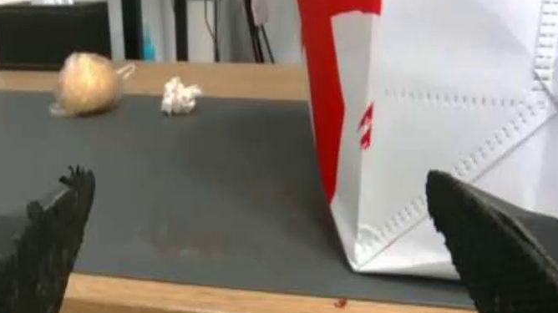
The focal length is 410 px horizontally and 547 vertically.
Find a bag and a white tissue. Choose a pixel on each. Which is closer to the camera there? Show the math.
Bag: at (465, 7), depth ≈ 22.5 cm
White tissue: at (179, 99), depth ≈ 57.3 cm
Depths: 22.5 < 57.3
Closer: bag
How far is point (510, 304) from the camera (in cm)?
9.0
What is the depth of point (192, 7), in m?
1.964
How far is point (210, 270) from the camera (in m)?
0.292
